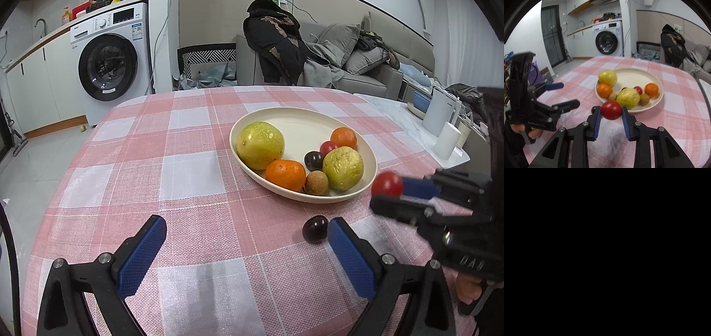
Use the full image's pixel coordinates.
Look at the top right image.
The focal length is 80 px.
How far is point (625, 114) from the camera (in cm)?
9.7
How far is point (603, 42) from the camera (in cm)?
150.3
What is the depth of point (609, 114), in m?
0.108
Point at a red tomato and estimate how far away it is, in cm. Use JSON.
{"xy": [611, 109], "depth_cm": 10.8}
